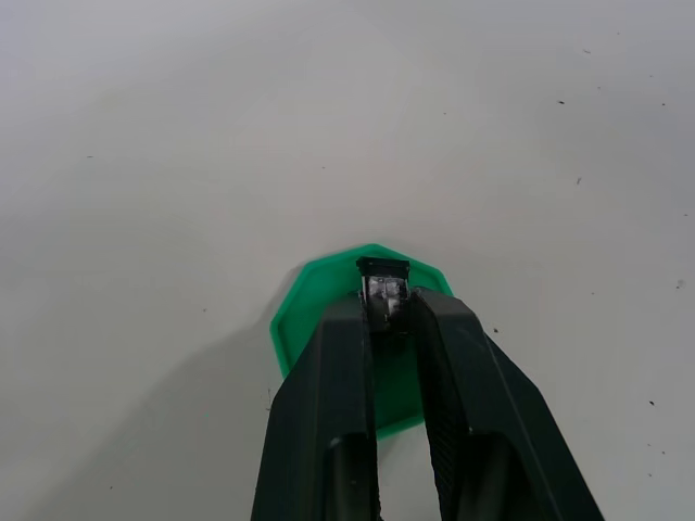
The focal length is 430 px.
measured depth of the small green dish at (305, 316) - 10 cm
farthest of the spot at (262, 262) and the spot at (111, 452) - The spot at (262, 262)
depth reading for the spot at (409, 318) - 9 cm
